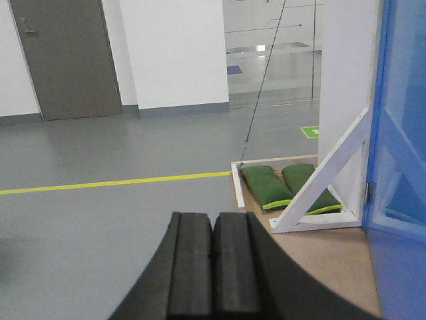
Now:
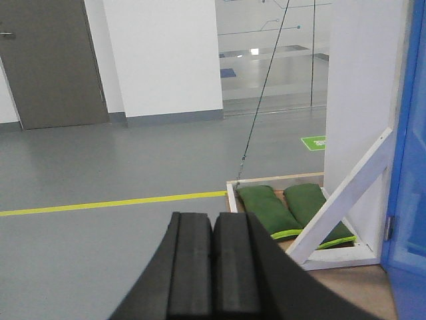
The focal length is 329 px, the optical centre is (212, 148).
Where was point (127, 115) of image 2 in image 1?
[140, 107]
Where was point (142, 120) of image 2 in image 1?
[153, 112]
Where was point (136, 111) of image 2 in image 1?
[148, 104]
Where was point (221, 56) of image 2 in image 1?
[229, 52]
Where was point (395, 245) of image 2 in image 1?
[373, 208]
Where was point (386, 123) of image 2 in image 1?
[364, 103]
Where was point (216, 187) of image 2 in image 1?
[222, 168]
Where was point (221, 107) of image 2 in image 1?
[227, 99]
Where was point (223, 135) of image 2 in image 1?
[229, 125]
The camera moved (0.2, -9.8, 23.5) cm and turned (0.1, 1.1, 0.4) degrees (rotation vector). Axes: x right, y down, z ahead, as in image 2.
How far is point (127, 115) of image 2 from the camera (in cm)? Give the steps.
In image 1: (140, 107)
Lens distortion: small
Without the rotation = (140, 107) rotated by (-0.1, -1.1, -0.4) degrees = (133, 108)
Shift in y = 108 - 115 = -7 px, too small to triangulate
Estimated depth ≈ 329.1 cm
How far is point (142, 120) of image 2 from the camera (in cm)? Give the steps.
In image 1: (153, 112)
Lens distortion: small
Without the rotation = (153, 112) rotated by (-0.1, -1.1, -0.4) degrees = (146, 113)
Shift in y = 113 - 120 = -7 px, too small to triangulate
Estimated depth ≈ 330.4 cm
